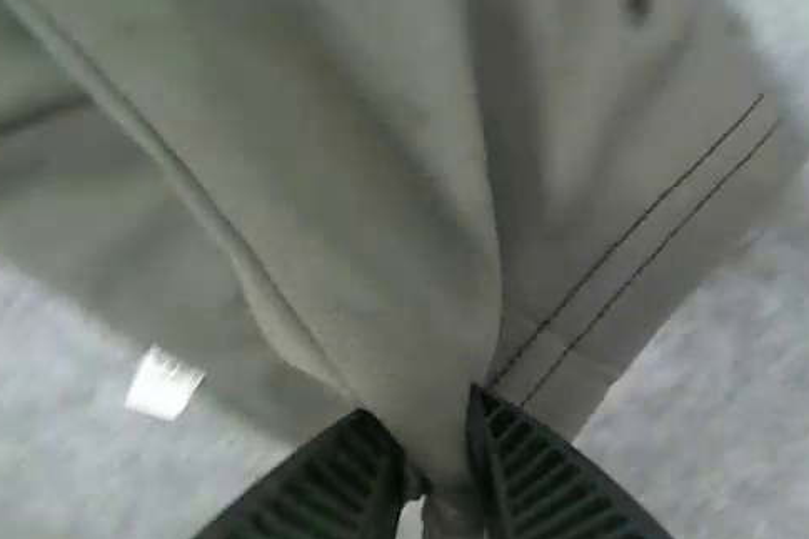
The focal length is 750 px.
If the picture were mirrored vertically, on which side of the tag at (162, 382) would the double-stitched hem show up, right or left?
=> right
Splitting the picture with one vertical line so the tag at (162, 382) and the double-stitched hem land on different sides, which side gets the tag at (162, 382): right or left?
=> left
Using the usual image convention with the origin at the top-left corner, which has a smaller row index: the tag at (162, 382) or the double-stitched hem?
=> the double-stitched hem
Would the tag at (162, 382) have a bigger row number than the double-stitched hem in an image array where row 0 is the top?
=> yes
